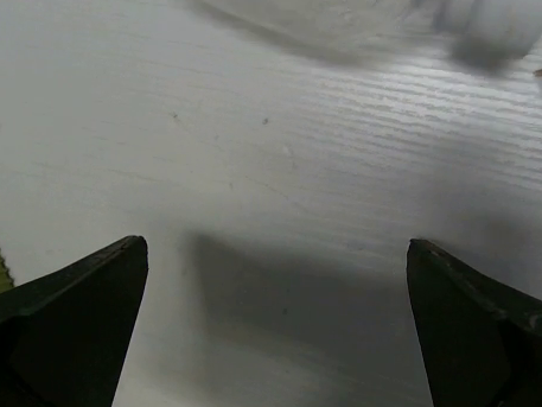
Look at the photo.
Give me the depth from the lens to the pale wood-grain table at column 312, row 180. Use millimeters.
159
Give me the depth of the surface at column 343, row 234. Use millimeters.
157
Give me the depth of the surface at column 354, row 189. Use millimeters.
154
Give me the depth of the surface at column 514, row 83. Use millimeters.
132
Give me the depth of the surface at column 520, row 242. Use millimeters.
136
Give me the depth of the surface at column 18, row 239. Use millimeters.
217
